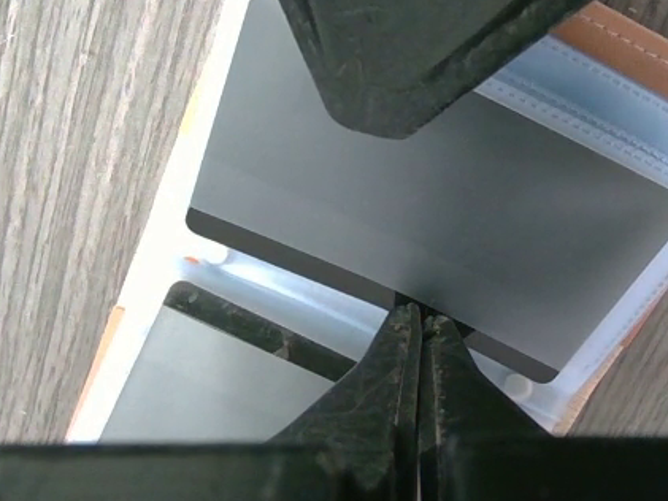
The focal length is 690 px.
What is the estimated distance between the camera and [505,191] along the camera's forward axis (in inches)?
4.92

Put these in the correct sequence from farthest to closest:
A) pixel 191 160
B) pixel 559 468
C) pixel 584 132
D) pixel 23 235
pixel 23 235 → pixel 191 160 → pixel 584 132 → pixel 559 468

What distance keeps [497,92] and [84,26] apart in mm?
83

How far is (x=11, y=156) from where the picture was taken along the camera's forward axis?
155 millimetres

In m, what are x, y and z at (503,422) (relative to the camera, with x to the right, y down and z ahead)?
(0.022, 0.022, 0.085)

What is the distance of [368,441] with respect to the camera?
8.1 centimetres

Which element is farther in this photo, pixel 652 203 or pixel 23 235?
pixel 23 235

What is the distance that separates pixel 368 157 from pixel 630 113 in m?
0.05

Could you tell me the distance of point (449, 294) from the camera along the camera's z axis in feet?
0.46

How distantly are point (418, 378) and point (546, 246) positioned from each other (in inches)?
1.60

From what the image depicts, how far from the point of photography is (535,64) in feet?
0.40

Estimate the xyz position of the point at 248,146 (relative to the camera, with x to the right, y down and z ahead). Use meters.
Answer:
(-0.016, -0.020, 0.133)

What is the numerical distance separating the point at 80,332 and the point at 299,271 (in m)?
0.06

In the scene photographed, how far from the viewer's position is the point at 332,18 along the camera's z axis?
0.270 ft

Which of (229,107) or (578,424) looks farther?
(578,424)

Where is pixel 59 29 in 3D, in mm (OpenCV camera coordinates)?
(-54, -44, 145)

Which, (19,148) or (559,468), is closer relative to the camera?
(559,468)

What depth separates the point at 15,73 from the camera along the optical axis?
14.9 centimetres

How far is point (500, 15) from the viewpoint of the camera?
0.07 metres

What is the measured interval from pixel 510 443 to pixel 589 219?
9.9 centimetres

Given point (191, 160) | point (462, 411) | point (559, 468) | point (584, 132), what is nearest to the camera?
point (559, 468)

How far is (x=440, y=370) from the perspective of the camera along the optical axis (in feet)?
0.35

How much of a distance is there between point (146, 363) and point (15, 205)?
1.78 inches
